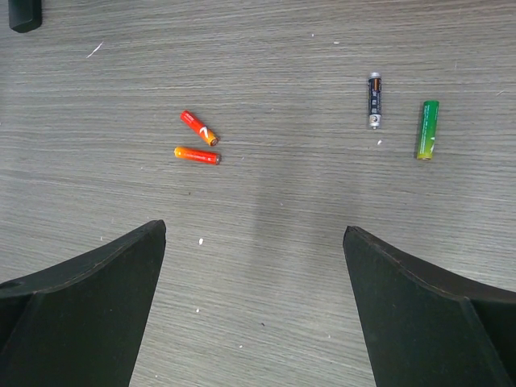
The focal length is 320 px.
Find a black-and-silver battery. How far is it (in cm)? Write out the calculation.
Pixel: (375, 78)
Edges: (374, 72), (374, 128)
Size in pixels = 128 - 72 = 56 px
Real size ≈ 4.3 cm
Depth = focal length · real size / size in pixels = 320 · 4.3 / 56 = 24.6 cm
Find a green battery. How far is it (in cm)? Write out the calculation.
Pixel: (430, 106)
Edges: (424, 159), (432, 101)
Size in pixels = √((432 - 424)² + (159 - 101)²) = 59 px
Real size ≈ 4.3 cm
Depth = focal length · real size / size in pixels = 320 · 4.3 / 59 = 23.3 cm
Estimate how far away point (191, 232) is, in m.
0.288
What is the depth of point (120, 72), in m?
0.324
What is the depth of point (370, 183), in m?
0.243
